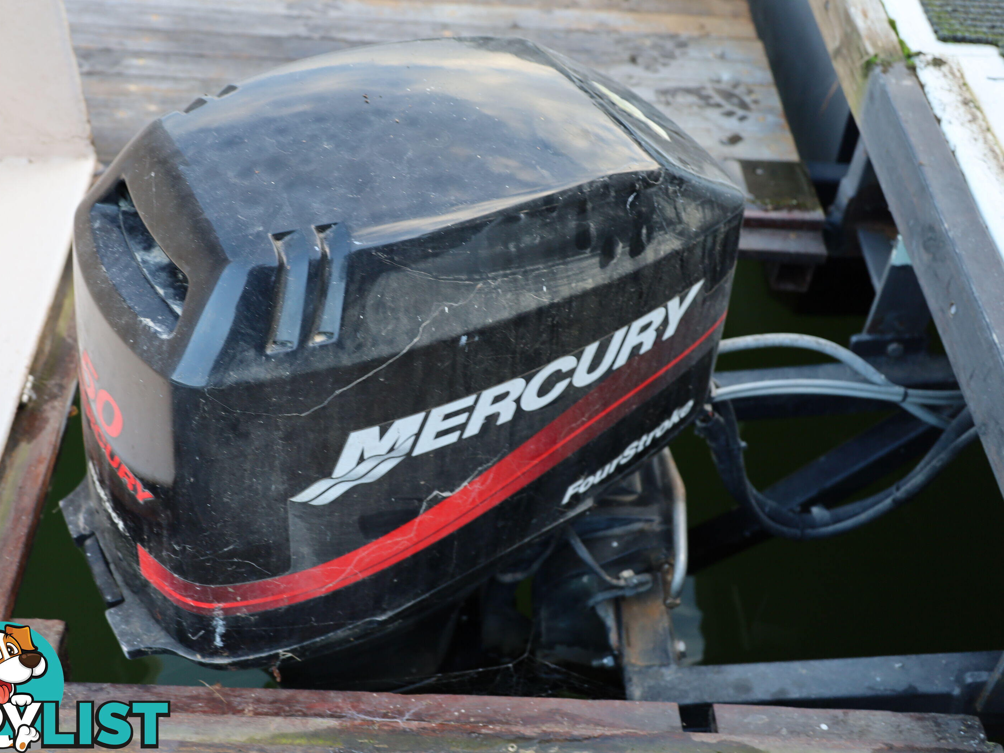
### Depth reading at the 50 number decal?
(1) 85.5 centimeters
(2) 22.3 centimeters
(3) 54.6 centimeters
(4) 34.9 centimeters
(1)

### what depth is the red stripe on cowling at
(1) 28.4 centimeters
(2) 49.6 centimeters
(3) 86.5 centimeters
(3)

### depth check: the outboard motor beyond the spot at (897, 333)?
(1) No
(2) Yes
(1)

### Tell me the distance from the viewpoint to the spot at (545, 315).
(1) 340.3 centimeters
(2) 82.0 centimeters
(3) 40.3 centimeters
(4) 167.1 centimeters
(2)

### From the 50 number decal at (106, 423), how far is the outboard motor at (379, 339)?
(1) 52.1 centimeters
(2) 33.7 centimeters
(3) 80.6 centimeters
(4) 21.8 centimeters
(4)

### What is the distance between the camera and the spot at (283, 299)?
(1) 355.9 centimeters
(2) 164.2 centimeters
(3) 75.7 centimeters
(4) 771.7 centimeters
(3)

